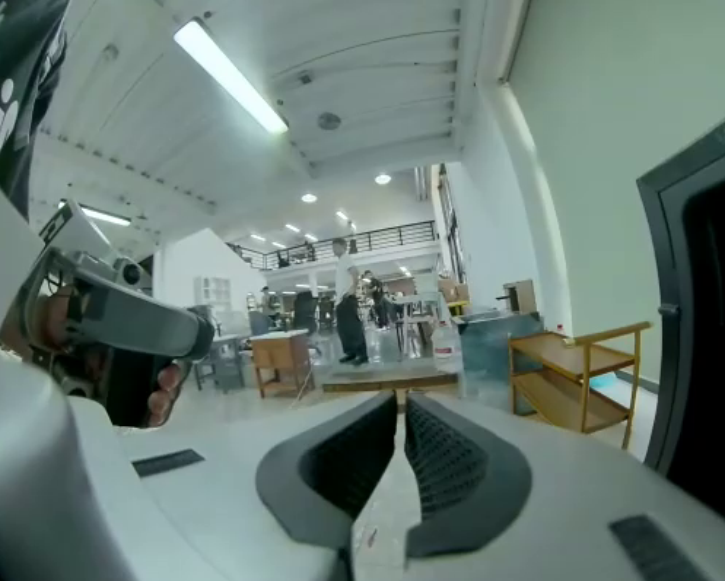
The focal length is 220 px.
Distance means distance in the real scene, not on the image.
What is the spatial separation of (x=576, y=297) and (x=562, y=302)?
0.316 feet

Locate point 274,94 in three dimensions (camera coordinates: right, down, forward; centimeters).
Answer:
(-86.6, -173.0, 152.9)

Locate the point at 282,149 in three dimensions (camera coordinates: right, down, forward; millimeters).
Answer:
(-950, -1551, 2172)

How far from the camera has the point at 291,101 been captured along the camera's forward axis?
1.648 m

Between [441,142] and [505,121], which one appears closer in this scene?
[505,121]

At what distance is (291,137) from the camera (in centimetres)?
215.0

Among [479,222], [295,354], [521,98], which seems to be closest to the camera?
[521,98]

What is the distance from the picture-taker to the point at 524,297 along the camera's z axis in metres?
1.220

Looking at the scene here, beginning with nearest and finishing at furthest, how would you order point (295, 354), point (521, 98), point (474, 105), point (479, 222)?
1. point (521, 98)
2. point (474, 105)
3. point (479, 222)
4. point (295, 354)

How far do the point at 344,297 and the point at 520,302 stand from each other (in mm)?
1908

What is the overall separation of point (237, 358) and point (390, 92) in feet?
13.098

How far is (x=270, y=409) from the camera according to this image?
7.362ft

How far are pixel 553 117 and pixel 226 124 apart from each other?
2.785 meters

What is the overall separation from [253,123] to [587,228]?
290.8 centimetres

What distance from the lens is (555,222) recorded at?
3.272 feet

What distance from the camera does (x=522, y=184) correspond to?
108.3cm

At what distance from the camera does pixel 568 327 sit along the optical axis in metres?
0.956

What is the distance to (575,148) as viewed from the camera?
2.183ft

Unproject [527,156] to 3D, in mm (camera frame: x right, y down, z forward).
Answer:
(1090, -916, 1066)

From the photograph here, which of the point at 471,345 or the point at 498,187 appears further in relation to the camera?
the point at 498,187

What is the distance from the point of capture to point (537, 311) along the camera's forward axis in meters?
1.040

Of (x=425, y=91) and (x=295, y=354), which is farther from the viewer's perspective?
(x=295, y=354)

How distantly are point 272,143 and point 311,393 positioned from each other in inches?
110.87
